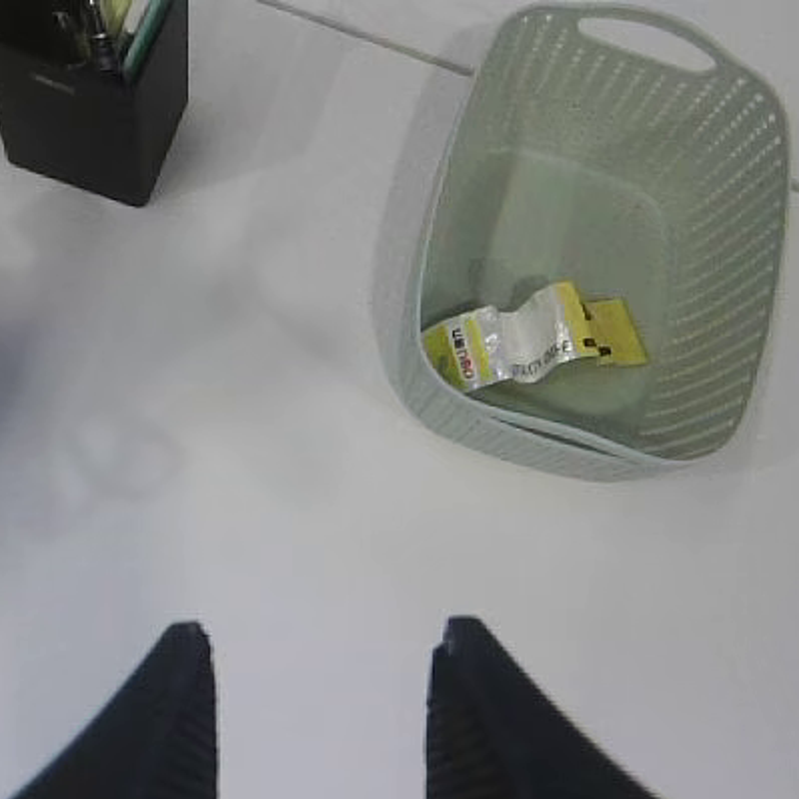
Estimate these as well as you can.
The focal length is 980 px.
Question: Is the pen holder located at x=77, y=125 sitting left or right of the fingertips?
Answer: Left.

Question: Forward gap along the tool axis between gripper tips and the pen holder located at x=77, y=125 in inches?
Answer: About 14.6 inches.

